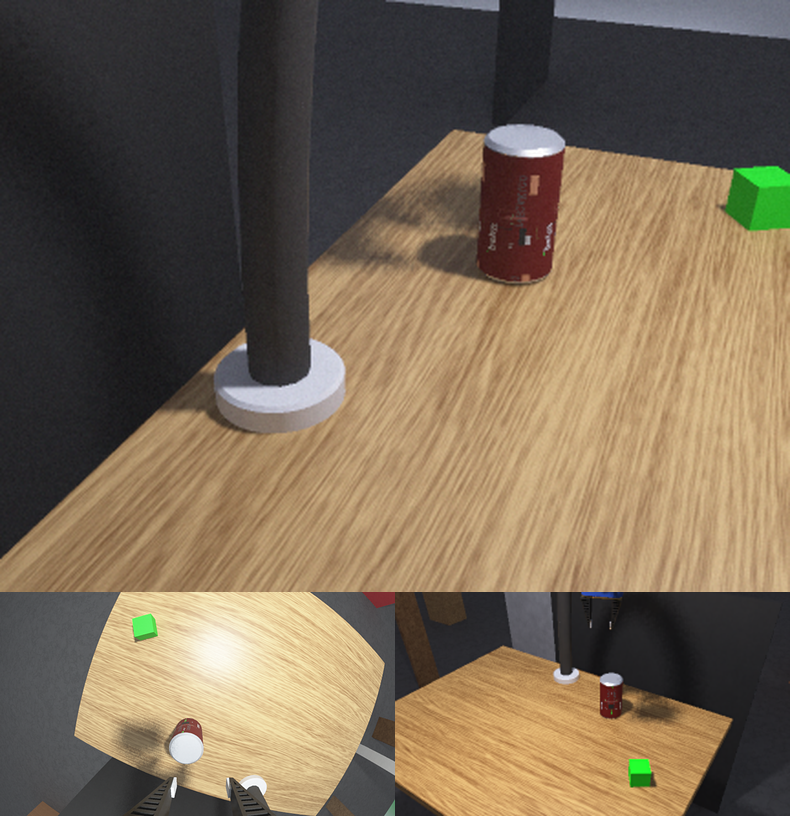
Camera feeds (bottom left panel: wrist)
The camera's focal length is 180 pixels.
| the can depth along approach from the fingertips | 6.5 inches |
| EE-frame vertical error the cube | up: 8.5 inches |
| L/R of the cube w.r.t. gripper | left |
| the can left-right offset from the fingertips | left: 1.0 inches |
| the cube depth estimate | 14.2 inches |
